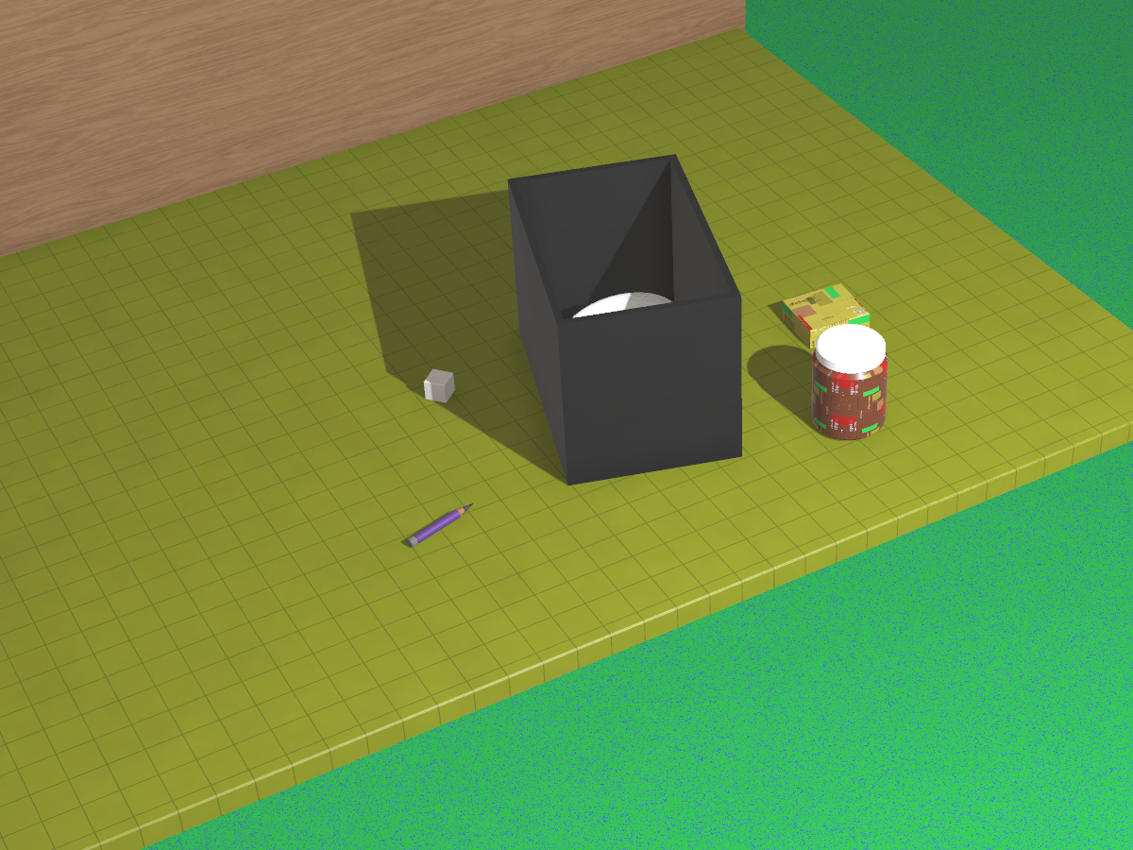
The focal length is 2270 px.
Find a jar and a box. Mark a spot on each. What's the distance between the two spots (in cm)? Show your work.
Jar: at (849, 382), depth: about 250.2 cm
Box: at (822, 313), depth: about 271.0 cm
Offset across the image: about 8.7 cm
Depth offset = 271.0 - 250.2 = 20.8 cm
Total distance = sqrt(offset across the image^2 + depth offset^2) = sqrt(8.7^2 + 20.8^2) = 22.5 cm
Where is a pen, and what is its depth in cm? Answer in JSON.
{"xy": [436, 526], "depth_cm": 246.5}
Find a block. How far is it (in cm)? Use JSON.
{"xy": [439, 385], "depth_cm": 264.0}
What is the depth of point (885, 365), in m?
2.52
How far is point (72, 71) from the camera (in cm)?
285.6
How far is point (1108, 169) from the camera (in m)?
4.42
